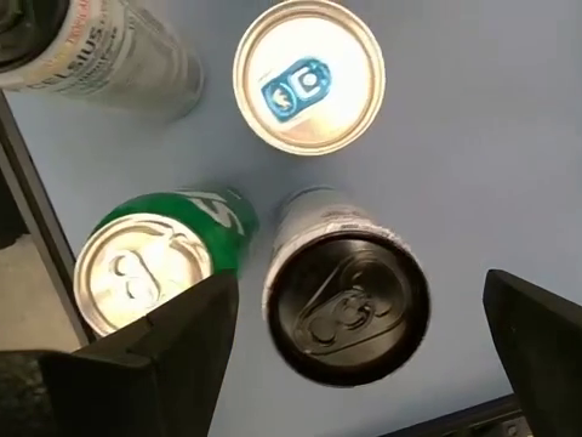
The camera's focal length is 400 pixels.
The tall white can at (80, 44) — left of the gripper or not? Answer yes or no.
yes
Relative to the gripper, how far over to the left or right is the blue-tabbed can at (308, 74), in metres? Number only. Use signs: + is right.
-0.017
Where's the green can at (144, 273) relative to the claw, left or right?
left
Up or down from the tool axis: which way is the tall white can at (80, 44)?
up
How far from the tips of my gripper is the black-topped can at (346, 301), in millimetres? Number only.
19
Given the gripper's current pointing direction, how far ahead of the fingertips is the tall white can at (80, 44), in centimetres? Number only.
3.0
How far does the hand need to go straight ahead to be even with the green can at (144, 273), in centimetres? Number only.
3.3
